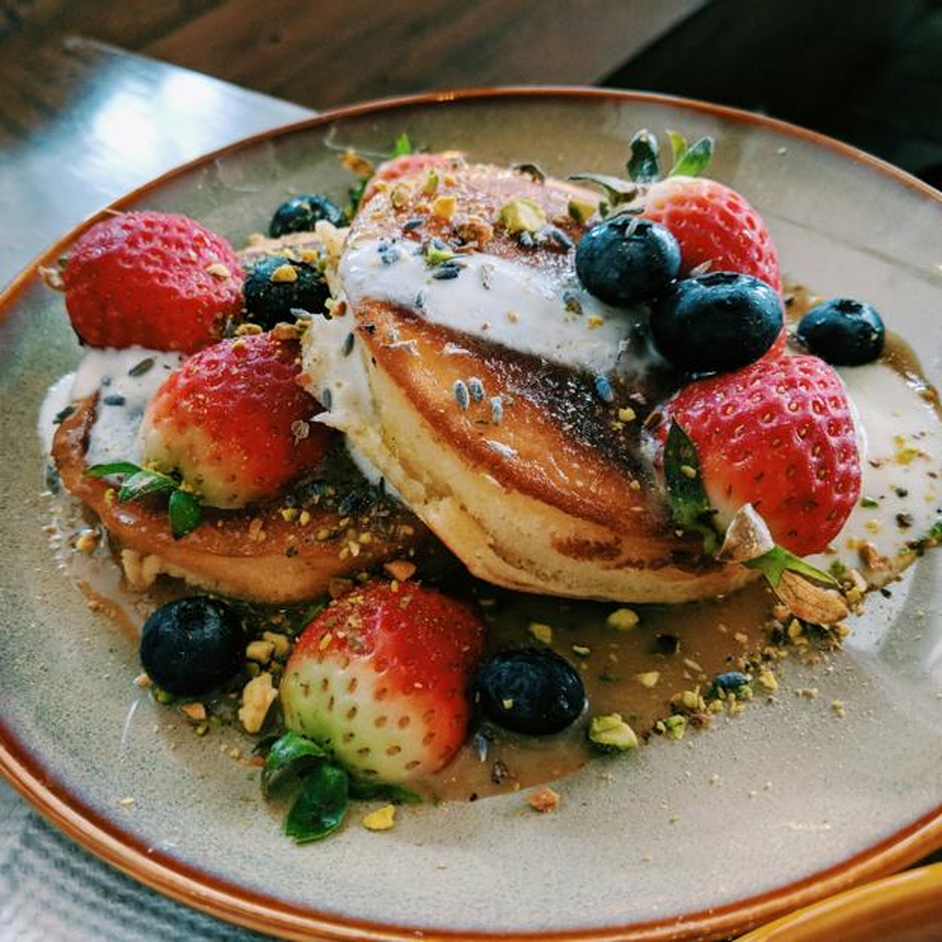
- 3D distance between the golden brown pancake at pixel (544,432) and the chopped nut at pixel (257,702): 7 cm
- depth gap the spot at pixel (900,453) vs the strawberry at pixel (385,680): 4 cm
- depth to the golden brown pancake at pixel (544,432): 27 cm
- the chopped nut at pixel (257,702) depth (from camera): 27 cm
